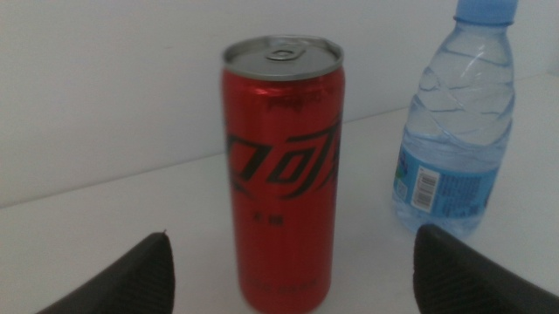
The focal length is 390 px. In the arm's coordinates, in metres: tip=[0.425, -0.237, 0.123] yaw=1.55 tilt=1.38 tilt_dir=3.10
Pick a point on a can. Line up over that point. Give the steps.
Can: at (281, 174)
Going straight down, the gripper lands: below the image
Offset right in the image ≈ -0.003 m
Offset up in the image ≈ 0.052 m
Image right, in the arm's axes = (cos(yaw), sin(yaw)) = (cos(1.55), sin(1.55)) = (0.021, 1.000)
Image up, in the arm's axes = (-sin(yaw), cos(yaw)) = (-1.000, 0.021)
Move = offset right × image right + offset up × image up = -0.003 × (0.021, 1.000) + 0.052 × (-1.000, 0.021) = (-0.052, -0.002) m
Goal = tip + move = (0.425, -0.237) + (-0.052, -0.002) = (0.373, -0.239) m
Distance to move = √((-0.052)² + (-0.002)²) = 0.052 m
Lined up before the move (within 0.02 m)? 0.052 ≥ 0.02, so no
